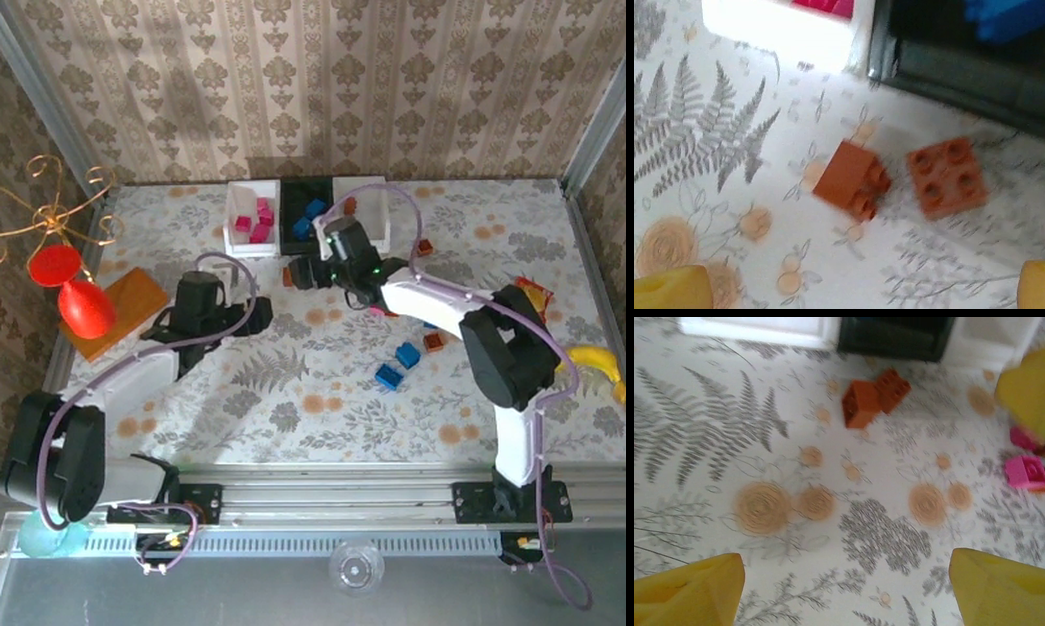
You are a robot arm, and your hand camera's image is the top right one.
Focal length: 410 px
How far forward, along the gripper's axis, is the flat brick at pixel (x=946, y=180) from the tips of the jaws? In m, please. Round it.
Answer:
0.09
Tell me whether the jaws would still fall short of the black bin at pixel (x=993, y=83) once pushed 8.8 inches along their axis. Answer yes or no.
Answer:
No.
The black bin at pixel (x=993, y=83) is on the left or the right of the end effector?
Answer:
right
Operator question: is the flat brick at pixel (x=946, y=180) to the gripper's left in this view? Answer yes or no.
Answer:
No.
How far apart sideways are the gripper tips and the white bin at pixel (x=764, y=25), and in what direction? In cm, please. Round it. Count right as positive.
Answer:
-6
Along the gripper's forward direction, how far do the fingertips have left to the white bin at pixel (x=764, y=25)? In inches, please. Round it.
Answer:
7
